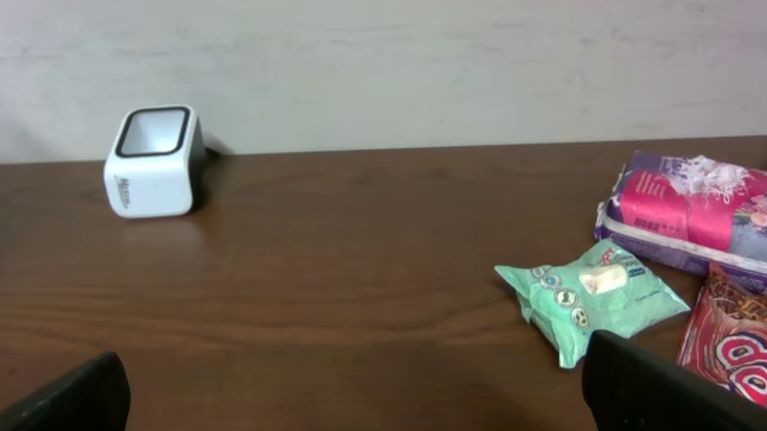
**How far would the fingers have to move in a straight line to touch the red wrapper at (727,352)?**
12.2 in

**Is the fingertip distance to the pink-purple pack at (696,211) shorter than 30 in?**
Yes

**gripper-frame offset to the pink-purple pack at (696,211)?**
10.9 in right, 2.8 in down, 9.9 in forward

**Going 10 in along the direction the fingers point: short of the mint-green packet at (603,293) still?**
No

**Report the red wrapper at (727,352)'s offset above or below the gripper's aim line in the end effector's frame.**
4.8 in down

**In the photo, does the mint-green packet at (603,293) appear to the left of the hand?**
No

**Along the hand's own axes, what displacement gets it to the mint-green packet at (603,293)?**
6.9 in right, 4.1 in down, 7.4 in forward

